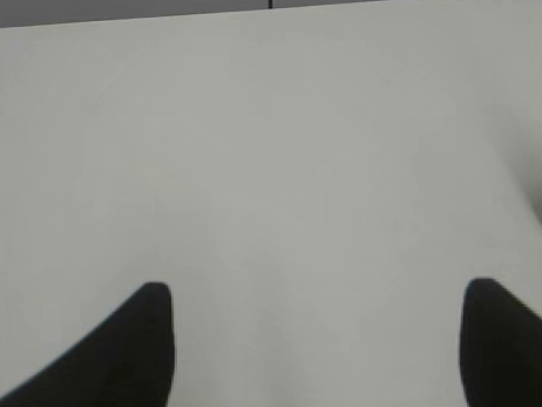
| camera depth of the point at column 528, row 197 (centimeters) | 46.4 |
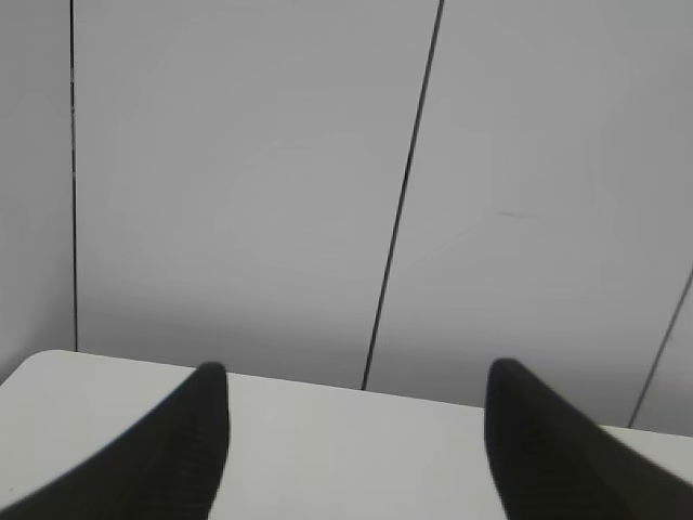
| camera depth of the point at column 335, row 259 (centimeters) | 62.8 |
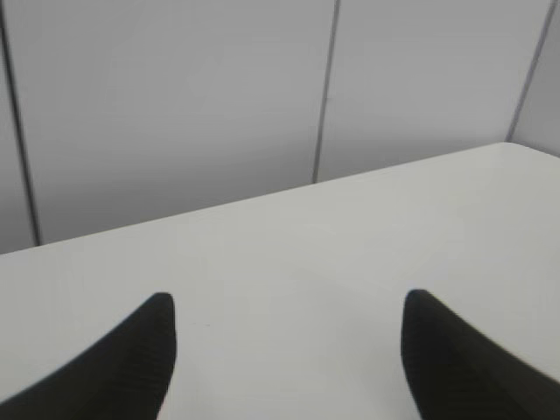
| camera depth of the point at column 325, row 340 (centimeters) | 28.3 |
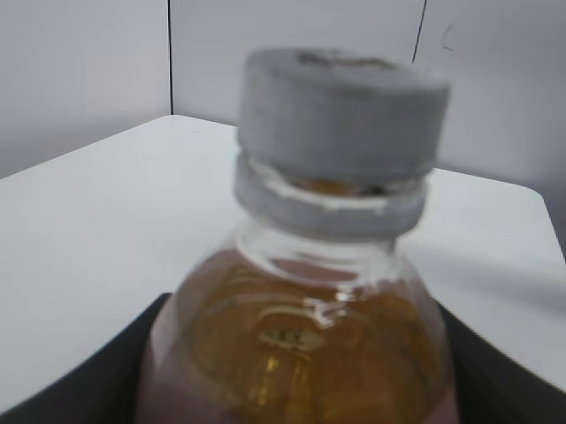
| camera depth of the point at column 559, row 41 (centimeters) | 52.5 |
